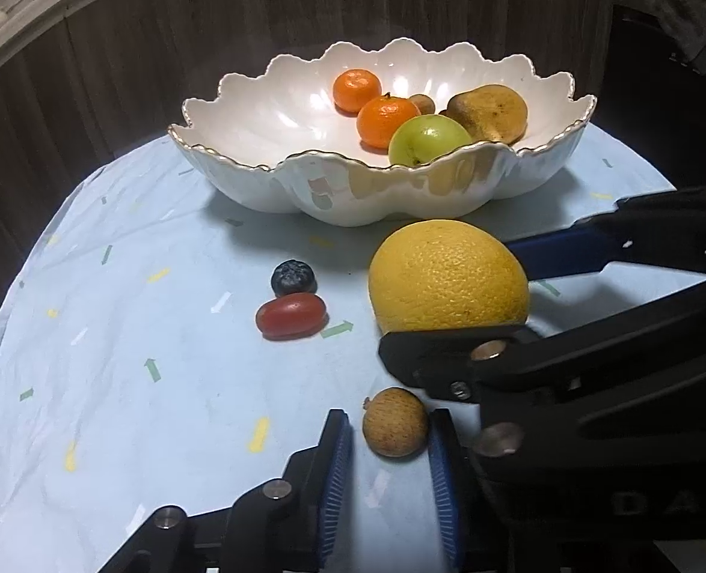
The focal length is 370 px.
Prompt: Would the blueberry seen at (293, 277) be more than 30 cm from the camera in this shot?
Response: No

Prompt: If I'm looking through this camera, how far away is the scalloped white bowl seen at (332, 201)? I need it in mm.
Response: 154

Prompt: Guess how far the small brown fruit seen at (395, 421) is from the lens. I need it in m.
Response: 0.106

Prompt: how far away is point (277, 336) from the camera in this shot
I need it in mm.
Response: 156

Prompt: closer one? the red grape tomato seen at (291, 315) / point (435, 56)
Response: red grape tomato seen at (291, 315)

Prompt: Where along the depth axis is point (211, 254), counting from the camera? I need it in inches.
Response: 8.0

